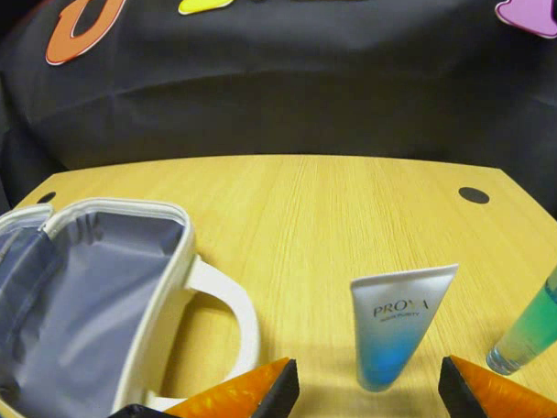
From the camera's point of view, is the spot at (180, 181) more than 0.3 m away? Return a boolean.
True
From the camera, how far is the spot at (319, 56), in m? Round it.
0.40
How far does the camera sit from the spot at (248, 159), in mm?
513
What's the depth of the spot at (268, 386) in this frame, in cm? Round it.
11
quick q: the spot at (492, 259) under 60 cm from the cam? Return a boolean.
True
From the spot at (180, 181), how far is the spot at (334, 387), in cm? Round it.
40
